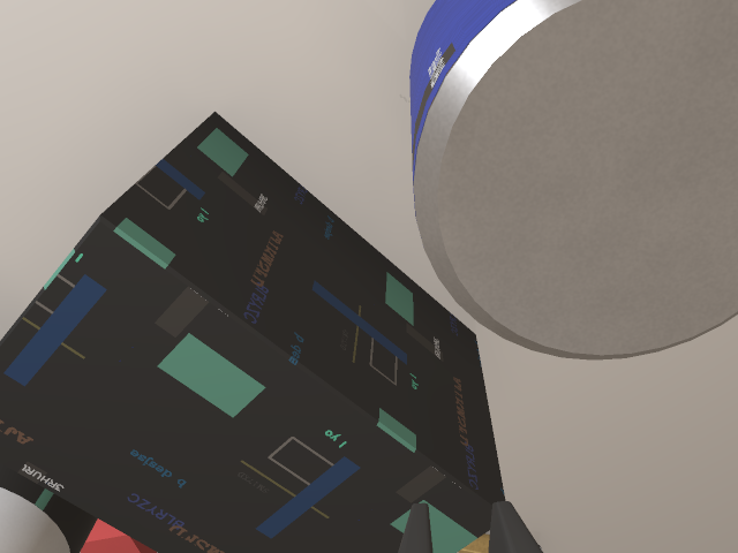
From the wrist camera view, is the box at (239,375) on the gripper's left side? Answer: yes
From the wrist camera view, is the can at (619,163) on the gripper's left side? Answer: no
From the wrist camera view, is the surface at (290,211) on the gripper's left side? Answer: yes
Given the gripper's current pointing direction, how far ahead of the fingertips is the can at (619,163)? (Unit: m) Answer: approximately 0.040 meters
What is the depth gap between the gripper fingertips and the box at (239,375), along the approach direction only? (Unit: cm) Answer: approximately 6.1 centimeters
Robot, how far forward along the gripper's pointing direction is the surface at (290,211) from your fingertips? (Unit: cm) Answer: approximately 12.7 centimeters
